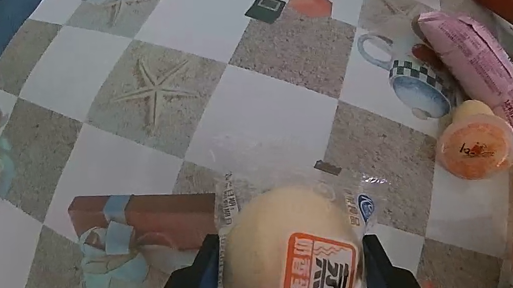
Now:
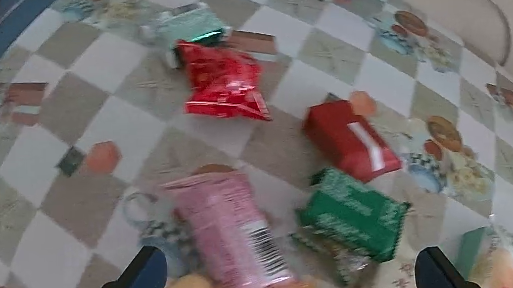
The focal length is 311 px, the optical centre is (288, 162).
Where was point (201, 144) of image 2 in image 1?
out of view
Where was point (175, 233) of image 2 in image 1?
[424, 72]
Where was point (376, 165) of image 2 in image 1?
out of view
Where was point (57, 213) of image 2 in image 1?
[265, 63]
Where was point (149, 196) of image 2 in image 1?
[383, 38]
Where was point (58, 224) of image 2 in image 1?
[273, 75]
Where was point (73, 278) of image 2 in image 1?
[316, 140]
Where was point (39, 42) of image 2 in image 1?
out of view
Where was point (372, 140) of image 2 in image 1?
out of view
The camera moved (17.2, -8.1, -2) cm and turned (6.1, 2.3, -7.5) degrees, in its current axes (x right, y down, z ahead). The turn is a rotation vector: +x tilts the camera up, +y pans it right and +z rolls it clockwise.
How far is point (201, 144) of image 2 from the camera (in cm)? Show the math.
Same point in image 1: out of view, so can't triangulate
Depth ≈ 24.8 cm
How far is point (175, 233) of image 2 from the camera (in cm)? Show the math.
Same point in image 1: (424, 72)
Lens distortion: too large to triangulate
Depth ≈ 21.7 cm
